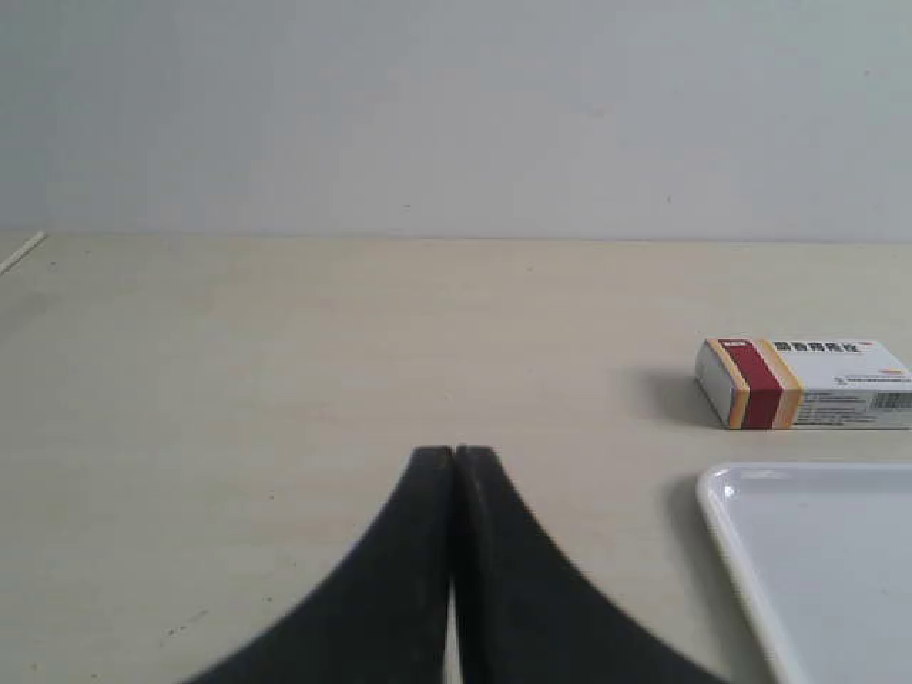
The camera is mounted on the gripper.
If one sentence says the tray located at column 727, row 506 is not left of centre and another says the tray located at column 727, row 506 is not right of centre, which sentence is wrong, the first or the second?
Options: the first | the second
the second
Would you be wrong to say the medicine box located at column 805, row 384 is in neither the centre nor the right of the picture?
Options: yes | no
yes
